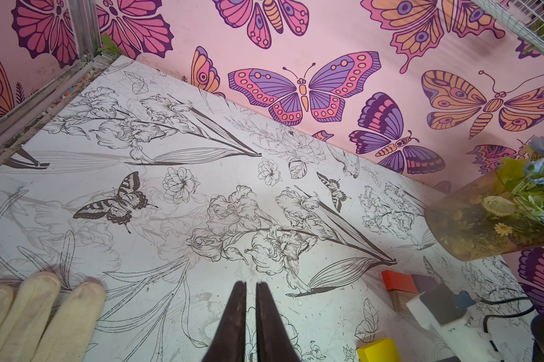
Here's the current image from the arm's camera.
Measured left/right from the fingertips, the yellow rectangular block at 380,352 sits 18.0 cm to the right.
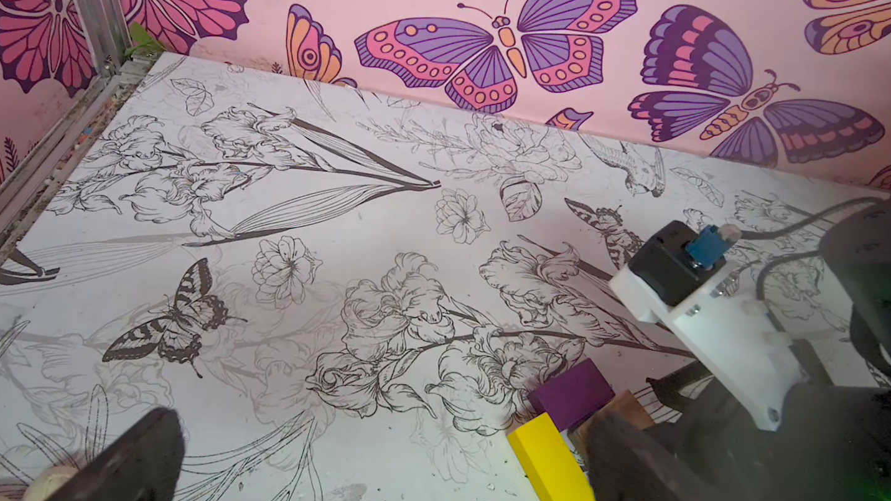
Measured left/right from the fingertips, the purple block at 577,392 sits 14.1 cm to the right.
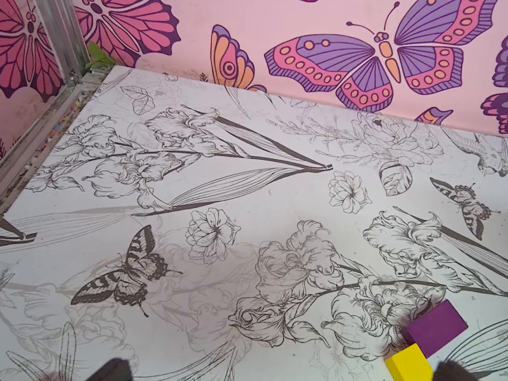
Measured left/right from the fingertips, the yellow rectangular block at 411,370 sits 10.9 cm to the right.
